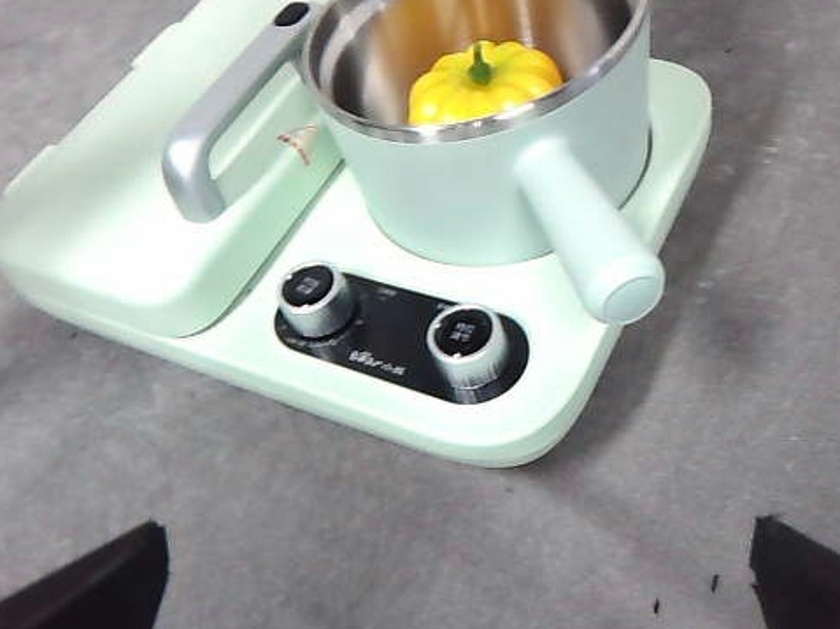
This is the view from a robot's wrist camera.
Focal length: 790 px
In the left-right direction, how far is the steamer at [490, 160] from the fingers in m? right by 0.013 metres
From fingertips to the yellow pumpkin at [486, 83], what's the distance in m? about 0.308 metres
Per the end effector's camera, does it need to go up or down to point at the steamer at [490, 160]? up
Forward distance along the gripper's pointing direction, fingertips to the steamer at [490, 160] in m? about 0.232 metres
